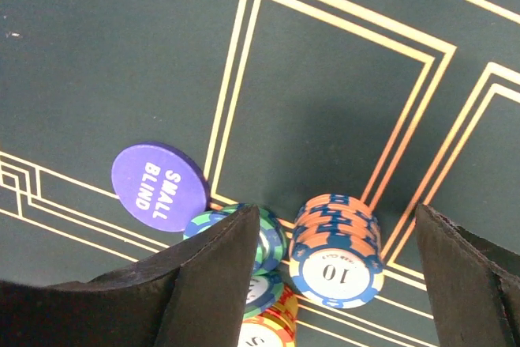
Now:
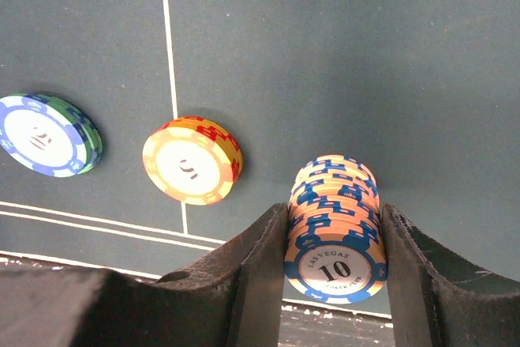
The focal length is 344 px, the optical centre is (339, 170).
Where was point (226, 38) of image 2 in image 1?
out of view
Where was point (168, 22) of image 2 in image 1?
out of view
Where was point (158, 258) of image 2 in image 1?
out of view
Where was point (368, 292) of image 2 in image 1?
moved
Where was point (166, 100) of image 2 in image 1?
out of view
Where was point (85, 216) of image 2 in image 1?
out of view
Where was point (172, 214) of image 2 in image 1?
out of view
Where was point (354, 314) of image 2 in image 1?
out of view
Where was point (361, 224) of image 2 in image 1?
moved
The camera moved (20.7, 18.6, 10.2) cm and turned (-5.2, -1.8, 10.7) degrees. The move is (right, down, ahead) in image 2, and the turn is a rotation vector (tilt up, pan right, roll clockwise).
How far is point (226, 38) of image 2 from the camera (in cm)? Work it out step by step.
Same point in image 1: out of view, so can't triangulate
Estimated depth ≈ 13.1 cm
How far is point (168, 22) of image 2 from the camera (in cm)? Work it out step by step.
Same point in image 1: out of view, so can't triangulate
Estimated depth ≈ 12.9 cm
